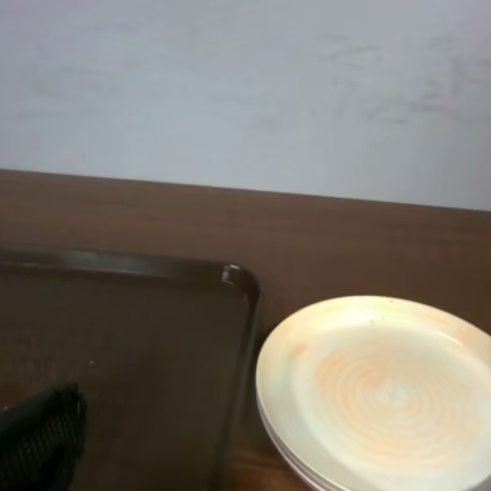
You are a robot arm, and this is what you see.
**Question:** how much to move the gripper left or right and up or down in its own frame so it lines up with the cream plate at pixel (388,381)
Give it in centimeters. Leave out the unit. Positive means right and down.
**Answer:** (+6.8, +15.7)

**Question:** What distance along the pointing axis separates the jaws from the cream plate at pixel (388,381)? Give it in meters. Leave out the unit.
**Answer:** 0.184

